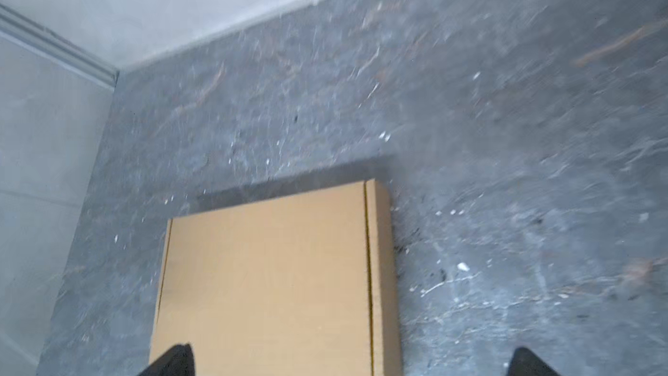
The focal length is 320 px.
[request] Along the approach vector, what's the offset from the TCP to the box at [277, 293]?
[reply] Around 6.5 inches to go.
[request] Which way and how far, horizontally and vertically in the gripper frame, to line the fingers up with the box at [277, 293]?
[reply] It's 2.6 inches left and 5.6 inches down.
